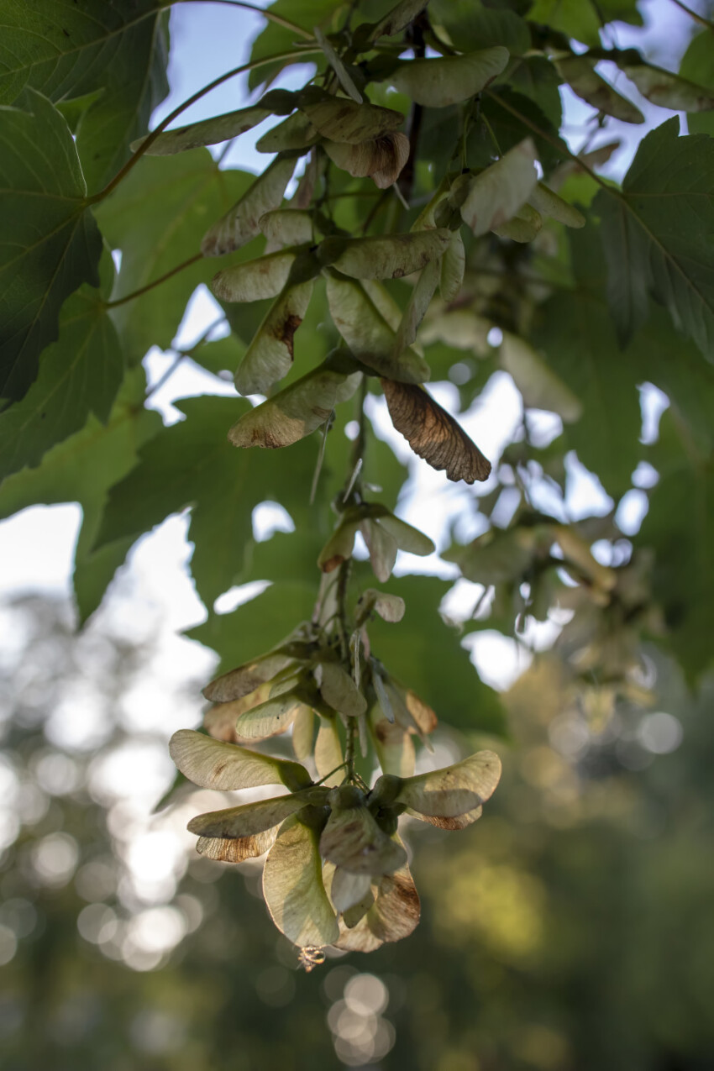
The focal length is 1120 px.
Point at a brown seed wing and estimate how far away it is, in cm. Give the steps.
Pixel: (433, 433)
Endpoints: (381, 380), (482, 480)
Size in the image = sqrt((482 - 381)^2 + (480 - 380)^2) = 142 px
Real size ≈ 3.3 cm
Distance = focal length * real size / size in the image = 1120 * 3.3 / 142 = 26.0 cm
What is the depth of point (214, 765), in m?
0.26
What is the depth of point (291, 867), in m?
0.25
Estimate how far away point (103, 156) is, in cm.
34.4
